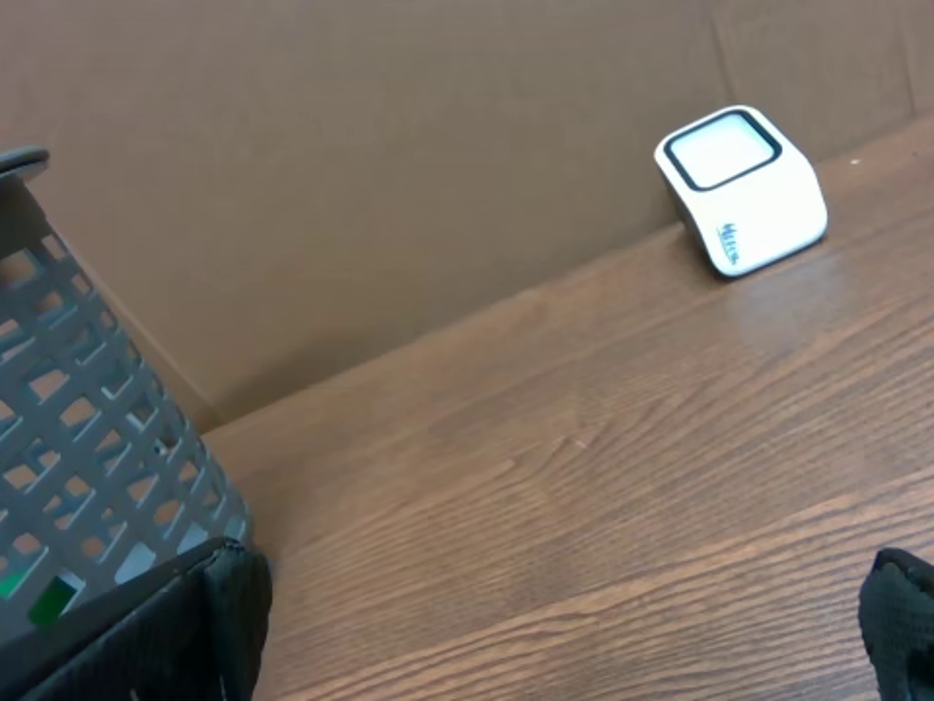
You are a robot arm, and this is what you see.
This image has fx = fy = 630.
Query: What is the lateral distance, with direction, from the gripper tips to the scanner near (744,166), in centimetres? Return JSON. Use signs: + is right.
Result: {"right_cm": 13.8}
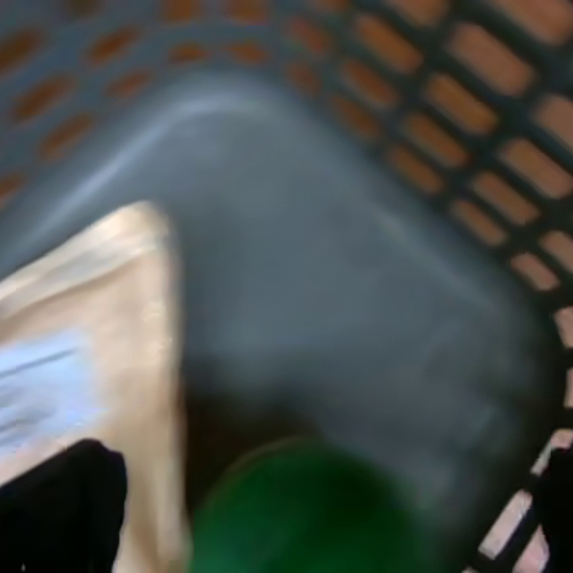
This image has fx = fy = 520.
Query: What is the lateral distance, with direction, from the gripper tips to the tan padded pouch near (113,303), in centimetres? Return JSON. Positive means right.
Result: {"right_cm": -7.5}
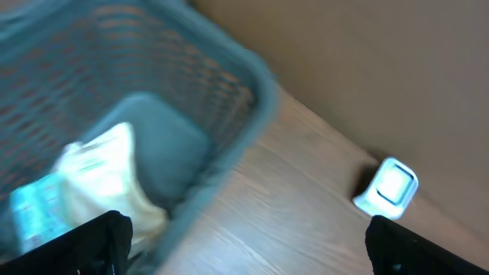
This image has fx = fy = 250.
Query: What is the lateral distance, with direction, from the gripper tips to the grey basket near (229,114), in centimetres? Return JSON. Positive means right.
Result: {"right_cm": -2.7}
